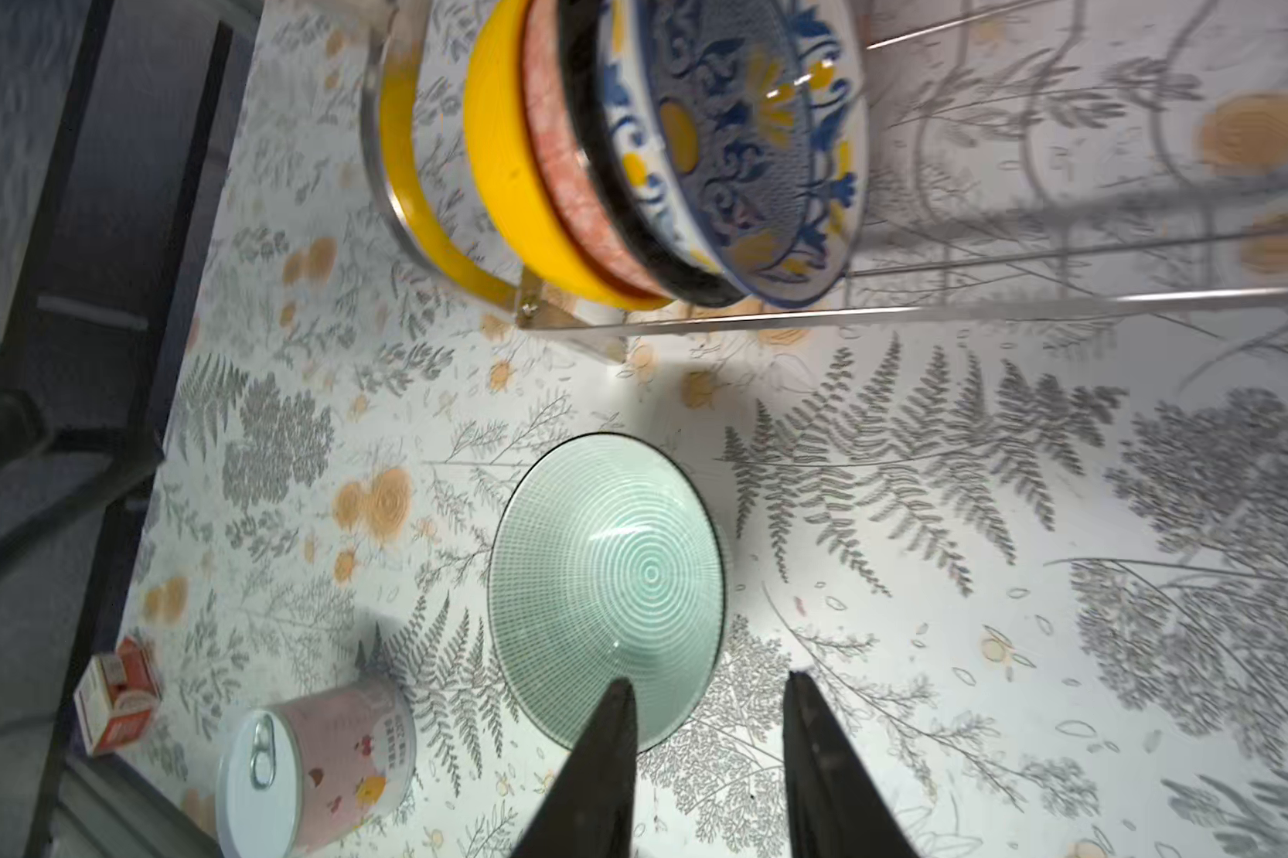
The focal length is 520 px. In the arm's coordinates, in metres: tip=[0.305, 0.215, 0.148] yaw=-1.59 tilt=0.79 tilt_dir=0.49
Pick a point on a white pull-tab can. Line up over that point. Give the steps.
White pull-tab can: pixel (308, 769)
Going straight down, the gripper lands at: (852, 607)
Gap right in the image ≈ -0.259 m
Gap up in the image ≈ -0.083 m
Image right, in the arm's axes = (cos(yaw), sin(yaw)) = (cos(-1.59), sin(-1.59)) = (-0.019, -1.000)
Image up, in the arm's axes = (-sin(yaw), cos(yaw)) = (1.000, -0.019)
Move = gap right × image right + gap up × image up = -0.259 × (-0.019, -1.000) + (-0.083) × (1.000, -0.019) = (-0.078, 0.261) m
Target = tip + move = (0.305, 0.215) + (-0.078, 0.261) = (0.227, 0.476) m
Distance to move = √((-0.078)² + 0.261²) = 0.272 m
Already lined up (within 0.02 m)? 0.272 ≥ 0.02, so no
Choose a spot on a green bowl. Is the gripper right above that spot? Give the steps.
Green bowl: pixel (604, 582)
Going straight down, the gripper lands at: (852, 607)
Gap right in the image ≈ -0.119 m
Gap up in the image ≈ 0.004 m
Image right, in the arm's axes = (cos(yaw), sin(yaw)) = (cos(-1.59), sin(-1.59)) = (-0.019, -1.000)
Image up, in the arm's axes = (-sin(yaw), cos(yaw)) = (1.000, -0.019)
Move = gap right × image right + gap up × image up = -0.119 × (-0.019, -1.000) + 0.004 × (1.000, -0.019) = (0.006, 0.119) m
Target = tip + move = (0.305, 0.215) + (0.006, 0.119) = (0.311, 0.334) m
Distance to move = √(0.006² + 0.119²) = 0.119 m
Lined up (within 0.02 m)? 0.119 ≥ 0.02, so no
